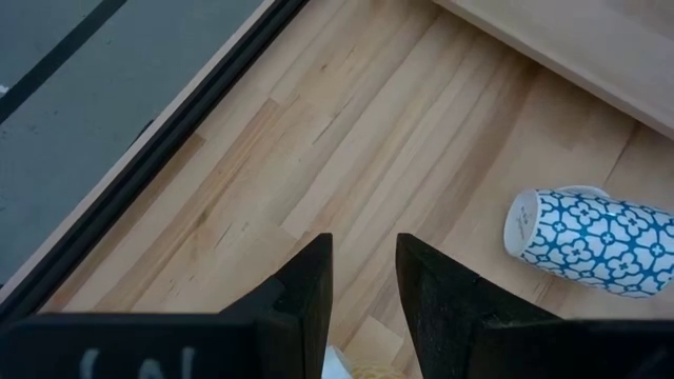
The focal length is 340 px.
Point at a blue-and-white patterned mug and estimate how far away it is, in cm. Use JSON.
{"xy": [597, 238], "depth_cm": 27.0}
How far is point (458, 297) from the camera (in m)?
0.066
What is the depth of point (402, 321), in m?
0.325
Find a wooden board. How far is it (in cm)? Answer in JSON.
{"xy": [600, 40], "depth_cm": 34.7}
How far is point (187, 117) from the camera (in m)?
0.344
